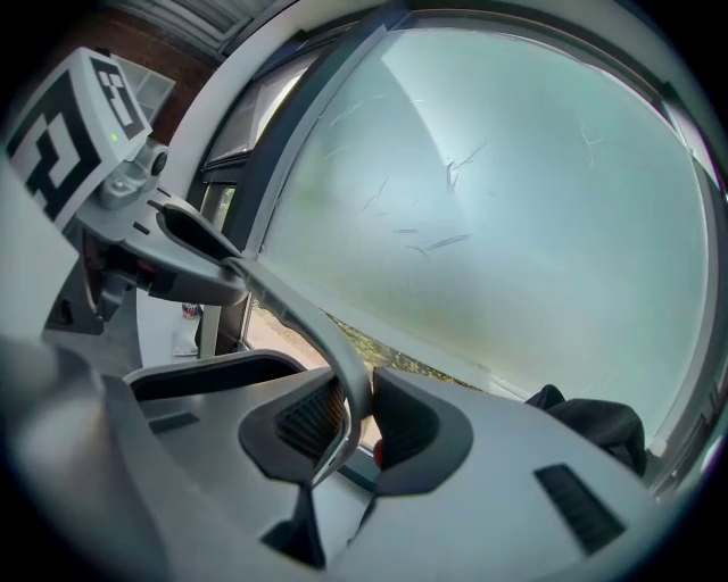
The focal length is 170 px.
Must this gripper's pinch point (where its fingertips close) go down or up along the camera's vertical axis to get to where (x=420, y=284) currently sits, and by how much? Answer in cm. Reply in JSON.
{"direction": "up", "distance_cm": 5.5}

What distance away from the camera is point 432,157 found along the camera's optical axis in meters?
0.30

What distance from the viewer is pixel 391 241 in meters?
0.34

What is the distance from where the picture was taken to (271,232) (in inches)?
19.32

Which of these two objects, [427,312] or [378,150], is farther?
[378,150]

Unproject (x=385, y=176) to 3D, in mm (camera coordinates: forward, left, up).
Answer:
(346, -49, 246)

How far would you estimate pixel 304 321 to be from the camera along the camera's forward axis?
9.9cm

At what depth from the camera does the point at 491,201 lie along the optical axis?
0.26 metres

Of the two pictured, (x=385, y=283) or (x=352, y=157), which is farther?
(x=352, y=157)

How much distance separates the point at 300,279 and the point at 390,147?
0.40 m

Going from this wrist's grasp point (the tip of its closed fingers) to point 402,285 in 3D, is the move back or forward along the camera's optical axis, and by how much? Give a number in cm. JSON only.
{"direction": "forward", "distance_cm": 21.9}

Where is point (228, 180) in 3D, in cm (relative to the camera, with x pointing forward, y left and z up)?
(53.9, 56.8, 44.5)

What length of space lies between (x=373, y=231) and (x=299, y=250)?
21.1cm

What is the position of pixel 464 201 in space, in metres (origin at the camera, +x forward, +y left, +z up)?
(0.281, -0.194, 0.161)

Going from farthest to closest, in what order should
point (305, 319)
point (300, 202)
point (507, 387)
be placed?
point (300, 202), point (507, 387), point (305, 319)

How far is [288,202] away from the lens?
0.47 metres

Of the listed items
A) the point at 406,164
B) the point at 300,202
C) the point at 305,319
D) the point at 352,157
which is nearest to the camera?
the point at 305,319

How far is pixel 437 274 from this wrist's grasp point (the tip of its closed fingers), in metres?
0.25

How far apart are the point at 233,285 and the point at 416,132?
1.544 ft

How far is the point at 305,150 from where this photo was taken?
1.475 feet

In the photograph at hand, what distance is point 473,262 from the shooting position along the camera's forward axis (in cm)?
27.4

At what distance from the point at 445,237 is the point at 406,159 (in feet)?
0.66

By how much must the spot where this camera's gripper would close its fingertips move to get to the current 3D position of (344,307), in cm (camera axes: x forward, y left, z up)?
(27.1, 3.6, 0.5)

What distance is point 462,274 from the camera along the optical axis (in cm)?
28.2

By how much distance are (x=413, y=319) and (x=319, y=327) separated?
253 millimetres

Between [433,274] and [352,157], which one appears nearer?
[433,274]

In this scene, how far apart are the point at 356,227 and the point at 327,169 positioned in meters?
0.21
